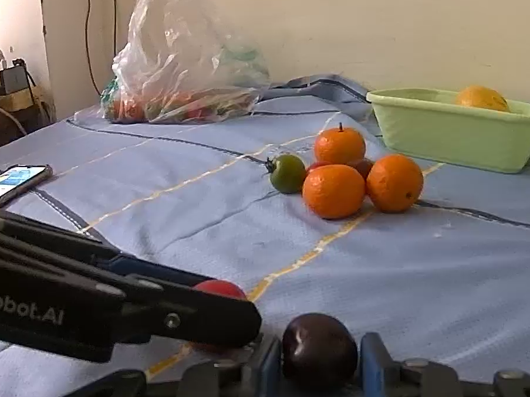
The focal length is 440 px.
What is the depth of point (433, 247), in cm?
23.5
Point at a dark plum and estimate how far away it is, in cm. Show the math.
Position in the image: (320, 349)
Edge pixels: (320, 313), (320, 393)
Size in the image = 393 - 313 = 80 px
Real size ≈ 2.7 cm
Distance from the camera = focal length * real size / size in the image = 440 * 2.7 / 80 = 14.8 cm
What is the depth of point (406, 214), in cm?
27.6
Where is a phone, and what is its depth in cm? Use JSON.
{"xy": [9, 182], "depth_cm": 35.9}
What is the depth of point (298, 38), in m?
0.585
